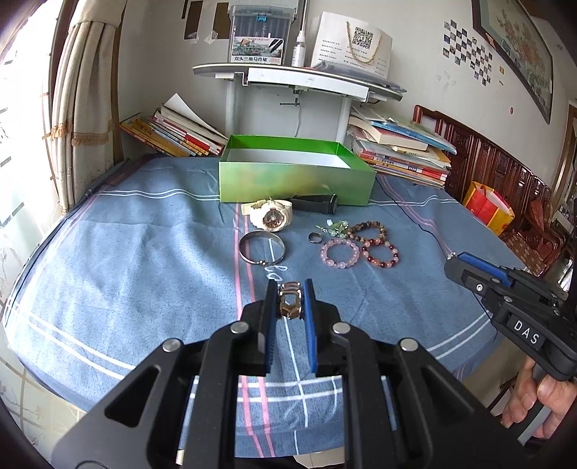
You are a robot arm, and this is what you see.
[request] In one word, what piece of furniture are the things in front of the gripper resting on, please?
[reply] Table
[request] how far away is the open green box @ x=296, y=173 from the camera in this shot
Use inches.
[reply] Somewhere near 13.7 inches.
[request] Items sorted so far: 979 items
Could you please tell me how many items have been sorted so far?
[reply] 979 items
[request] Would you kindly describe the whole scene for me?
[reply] A table draped in a blue striped cloth holds a green box, a cream watch, some bracelets and stacks of books and papers, with a white raised shelf at the back. Black gripper jaws reach in from the bottom with a small shiny object between them, and a hand holds a black device at the right. Behind the table are a curtain on the left, a pale wall and a dark wooden seat on the right.
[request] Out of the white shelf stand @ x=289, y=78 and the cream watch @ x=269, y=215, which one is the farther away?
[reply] It would be the white shelf stand.
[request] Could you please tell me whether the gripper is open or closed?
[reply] Nearly closed, around something small
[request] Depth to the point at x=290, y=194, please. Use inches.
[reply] 14.5 inches, roughly.
